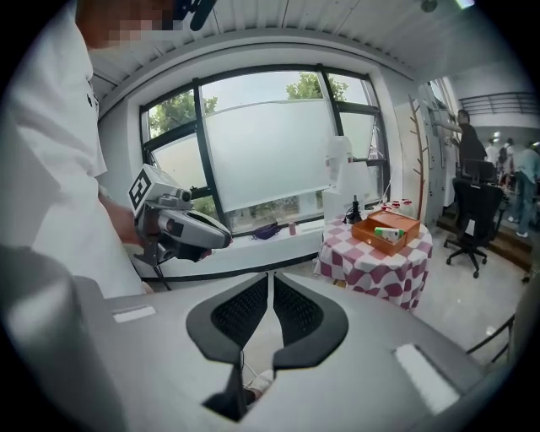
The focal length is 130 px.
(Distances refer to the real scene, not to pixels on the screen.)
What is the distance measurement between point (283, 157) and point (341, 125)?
911 mm

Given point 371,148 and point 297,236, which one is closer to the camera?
point 297,236

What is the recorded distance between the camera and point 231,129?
53.45 inches

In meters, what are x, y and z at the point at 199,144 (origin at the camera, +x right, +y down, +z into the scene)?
(-0.847, -0.816, 1.296)

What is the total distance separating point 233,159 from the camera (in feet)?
4.81

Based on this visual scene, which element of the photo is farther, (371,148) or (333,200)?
(371,148)

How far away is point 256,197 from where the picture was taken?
63.81 inches

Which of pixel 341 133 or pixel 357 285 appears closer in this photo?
pixel 357 285

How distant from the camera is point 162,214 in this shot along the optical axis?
0.526 feet

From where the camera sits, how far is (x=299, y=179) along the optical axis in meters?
1.60

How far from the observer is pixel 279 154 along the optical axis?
1492 mm

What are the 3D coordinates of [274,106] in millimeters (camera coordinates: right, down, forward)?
(51, -1327, 1315)

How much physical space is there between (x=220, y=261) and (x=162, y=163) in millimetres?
1624

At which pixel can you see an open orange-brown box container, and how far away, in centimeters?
[376, 245], 44.2 centimeters

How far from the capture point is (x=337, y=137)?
919 mm

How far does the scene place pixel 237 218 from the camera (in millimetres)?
1712

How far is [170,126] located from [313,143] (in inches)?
76.13

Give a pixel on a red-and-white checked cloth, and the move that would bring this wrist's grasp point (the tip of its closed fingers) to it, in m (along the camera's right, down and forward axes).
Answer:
(364, 272), offset (0.385, 0.186, 0.312)

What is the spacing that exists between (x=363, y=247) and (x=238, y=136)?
163.1 cm

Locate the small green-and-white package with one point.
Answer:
(391,232)
